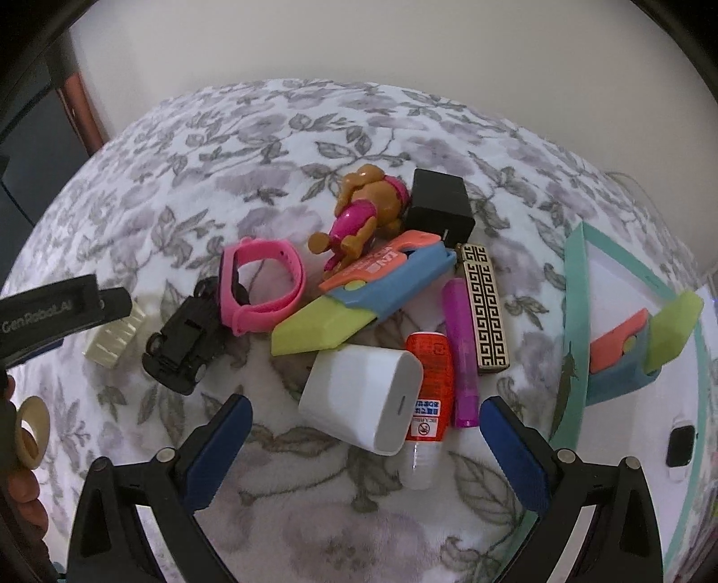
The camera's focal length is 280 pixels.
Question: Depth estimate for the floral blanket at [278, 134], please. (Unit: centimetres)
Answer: Roughly 24.3 centimetres

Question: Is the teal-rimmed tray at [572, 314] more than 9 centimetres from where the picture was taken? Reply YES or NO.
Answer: YES

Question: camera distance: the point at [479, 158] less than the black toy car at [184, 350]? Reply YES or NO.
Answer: NO

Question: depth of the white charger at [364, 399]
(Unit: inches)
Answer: Roughly 4.0 inches

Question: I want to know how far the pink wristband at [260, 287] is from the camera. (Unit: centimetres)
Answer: Roughly 16.2 centimetres

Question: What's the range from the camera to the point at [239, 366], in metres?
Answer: Roughly 0.141 metres

